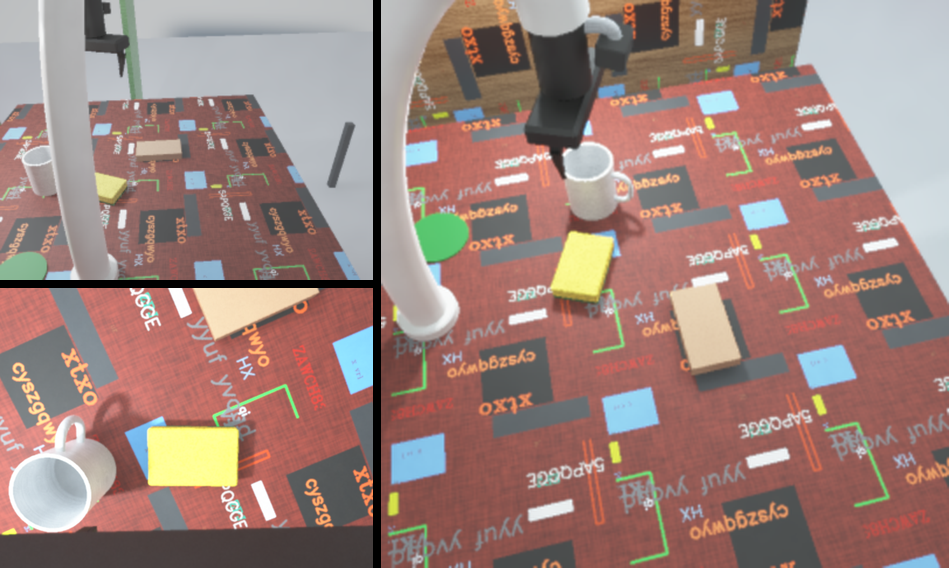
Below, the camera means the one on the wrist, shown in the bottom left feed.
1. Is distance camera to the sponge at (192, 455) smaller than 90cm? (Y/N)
Y
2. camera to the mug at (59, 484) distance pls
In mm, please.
~447mm
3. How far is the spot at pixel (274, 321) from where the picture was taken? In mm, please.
~408mm
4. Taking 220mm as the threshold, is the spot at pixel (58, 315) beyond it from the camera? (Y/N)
Y
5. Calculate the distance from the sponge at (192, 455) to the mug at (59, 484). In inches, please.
~7.5in
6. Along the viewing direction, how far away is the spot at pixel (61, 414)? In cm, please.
~43.8cm
